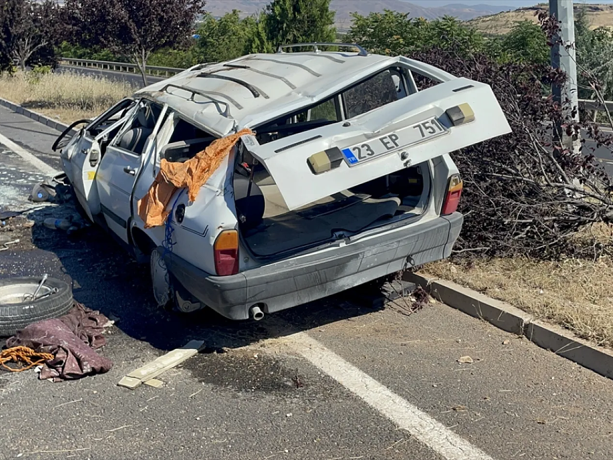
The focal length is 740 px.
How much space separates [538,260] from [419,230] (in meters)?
1.60

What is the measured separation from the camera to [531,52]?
22.0 metres

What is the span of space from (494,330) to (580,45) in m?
21.1

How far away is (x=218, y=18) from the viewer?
52386mm

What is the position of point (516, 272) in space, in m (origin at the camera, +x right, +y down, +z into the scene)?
(1.71, 0.35, 6.10)

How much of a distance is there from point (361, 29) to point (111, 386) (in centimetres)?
2563

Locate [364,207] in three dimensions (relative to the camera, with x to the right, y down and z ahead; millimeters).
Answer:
(458, -175, 5893)

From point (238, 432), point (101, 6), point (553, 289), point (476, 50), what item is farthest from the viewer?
point (101, 6)

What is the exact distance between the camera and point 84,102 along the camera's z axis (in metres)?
18.9

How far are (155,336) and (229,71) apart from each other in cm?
222

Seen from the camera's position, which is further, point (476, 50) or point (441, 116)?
point (476, 50)

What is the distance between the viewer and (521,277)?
601cm

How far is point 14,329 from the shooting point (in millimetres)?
5012

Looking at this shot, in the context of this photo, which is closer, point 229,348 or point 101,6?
point 229,348

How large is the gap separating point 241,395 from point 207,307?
1.46m

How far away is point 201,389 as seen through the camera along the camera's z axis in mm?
4419

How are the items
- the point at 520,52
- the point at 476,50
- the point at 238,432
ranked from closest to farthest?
the point at 238,432 → the point at 476,50 → the point at 520,52

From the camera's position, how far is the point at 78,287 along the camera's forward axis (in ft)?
20.2

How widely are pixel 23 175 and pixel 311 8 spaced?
1955 cm

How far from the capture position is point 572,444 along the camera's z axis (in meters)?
3.85

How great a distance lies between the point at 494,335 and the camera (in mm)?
5275

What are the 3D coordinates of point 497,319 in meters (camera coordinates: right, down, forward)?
(1.38, 0.64, 5.40)

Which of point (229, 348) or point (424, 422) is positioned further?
point (229, 348)
